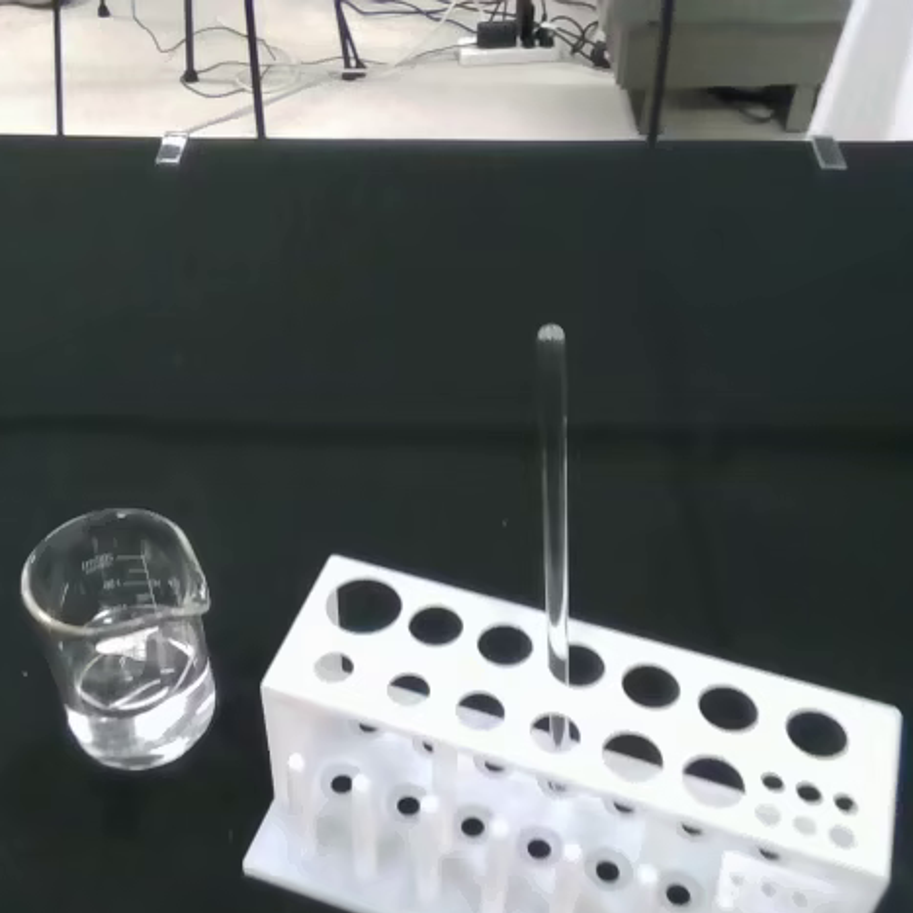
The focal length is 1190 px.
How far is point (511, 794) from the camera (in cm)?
50.0
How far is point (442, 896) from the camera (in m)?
0.48
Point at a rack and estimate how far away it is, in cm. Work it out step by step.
Location: (573, 775)
Edge pixels: (267, 714), (886, 882)
Size in the image = √((886 − 267)² + (882 − 714)²) = 641 px
Physical size ≈ 22.5 cm
Depth = focal length × physical size / size in the image = 1190 × 22.5 / 641 = 41.8 cm
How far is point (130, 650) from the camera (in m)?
0.47
